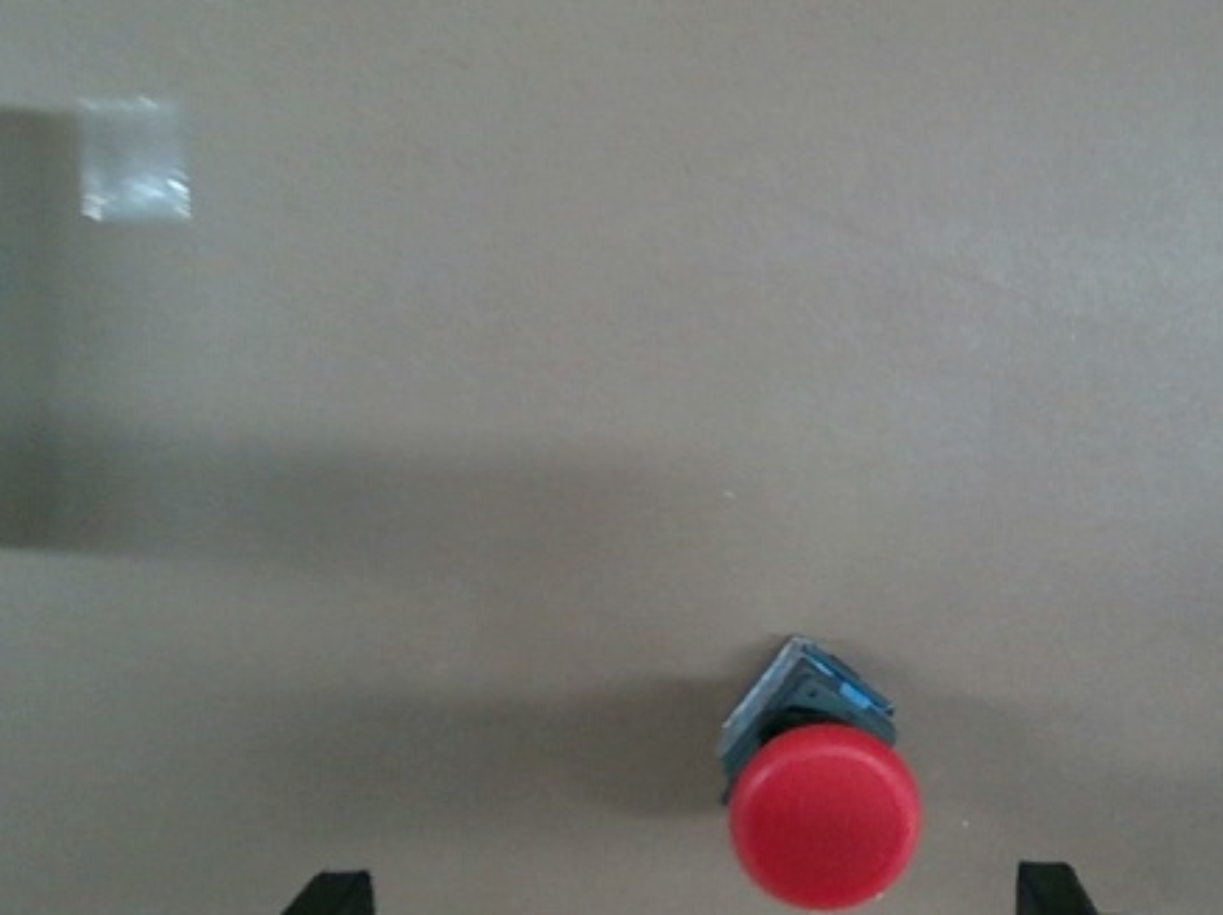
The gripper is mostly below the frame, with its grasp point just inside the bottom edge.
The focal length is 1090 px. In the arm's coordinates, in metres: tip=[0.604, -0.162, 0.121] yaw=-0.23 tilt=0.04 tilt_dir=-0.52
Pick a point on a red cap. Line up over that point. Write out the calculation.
Red cap: pixel (824, 815)
Going straight down, the gripper lands at: (713, 668)
Gap right in the image ≈ 0.024 m
Gap up in the image ≈ -0.010 m
Image right, in the arm's axes = (cos(yaw), sin(yaw)) = (cos(-0.23), sin(-0.23)) = (0.974, -0.228)
Image up, in the arm's axes = (-sin(yaw), cos(yaw)) = (0.228, 0.974)
Move = gap right × image right + gap up × image up = 0.024 × (0.974, -0.228) + (-0.010) × (0.228, 0.974) = (0.021, -0.015) m
New position = tip + move = (0.604, -0.162) + (0.021, -0.015) = (0.625, -0.177) m
Distance to move = √(0.021² + (-0.015)²) = 0.026 m
Already lined up (within 0.02 m)? 0.026 ≥ 0.02, so no
